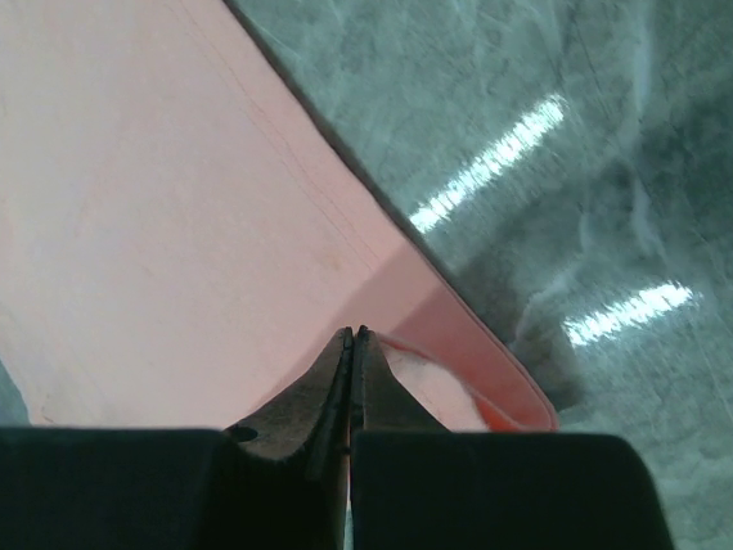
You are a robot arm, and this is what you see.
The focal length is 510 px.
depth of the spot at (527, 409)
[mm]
That's 184 mm.

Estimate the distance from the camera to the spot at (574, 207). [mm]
The spot at (574, 207) sits about 146 mm away.

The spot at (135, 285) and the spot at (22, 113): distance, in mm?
132 mm

